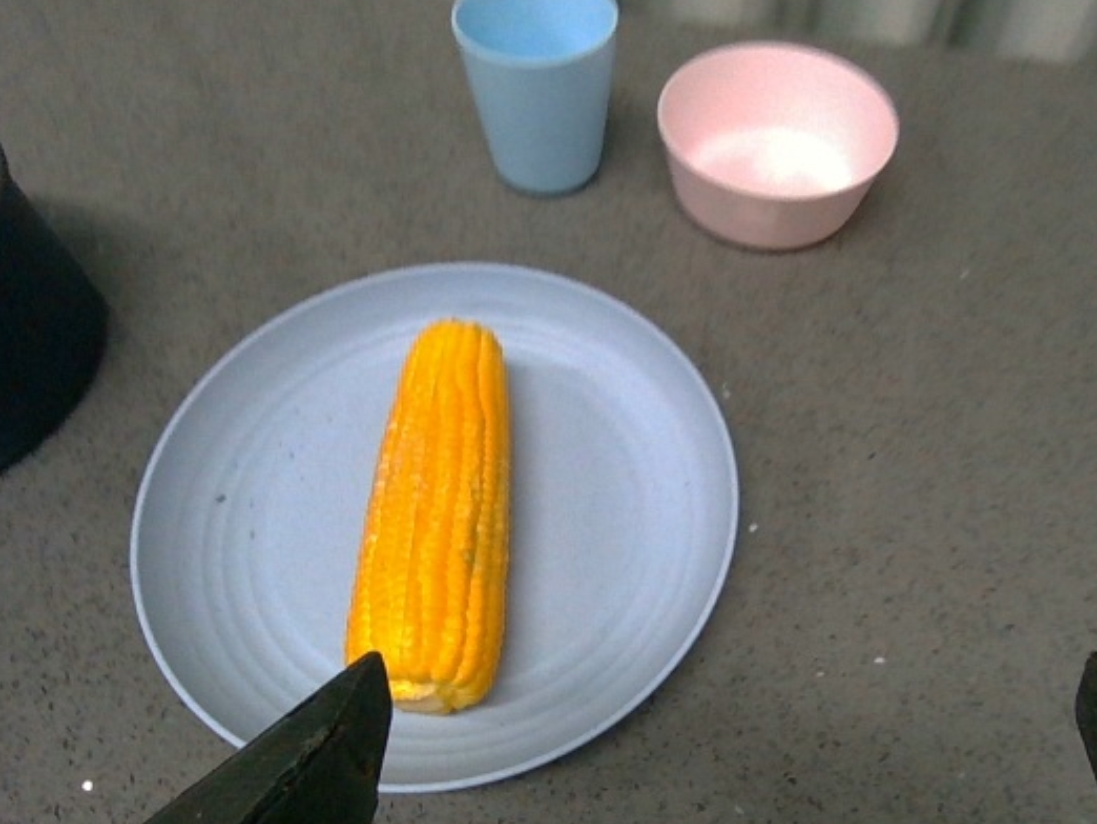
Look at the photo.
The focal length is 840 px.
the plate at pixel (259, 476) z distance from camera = 33.9 centimetres
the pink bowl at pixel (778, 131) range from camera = 46.7 centimetres
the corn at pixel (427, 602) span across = 4.9 centimetres
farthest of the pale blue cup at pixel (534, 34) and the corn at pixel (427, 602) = the pale blue cup
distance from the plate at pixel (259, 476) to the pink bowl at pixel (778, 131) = 32.8 centimetres
